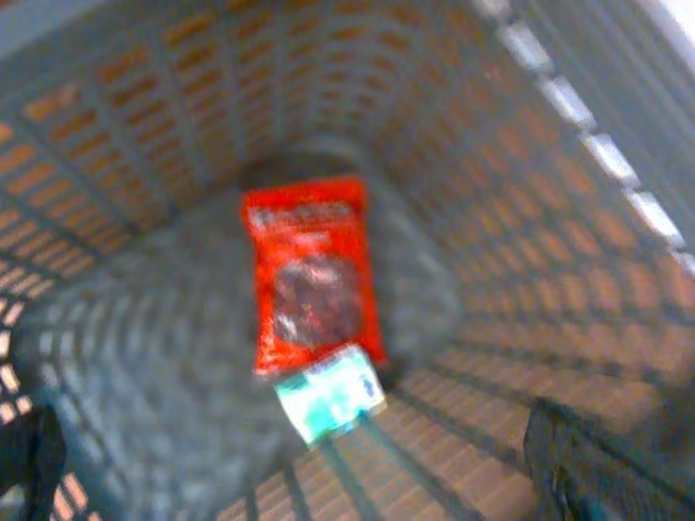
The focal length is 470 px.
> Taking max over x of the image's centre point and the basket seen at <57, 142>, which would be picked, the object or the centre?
the centre
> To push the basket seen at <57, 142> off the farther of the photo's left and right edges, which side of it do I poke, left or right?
left
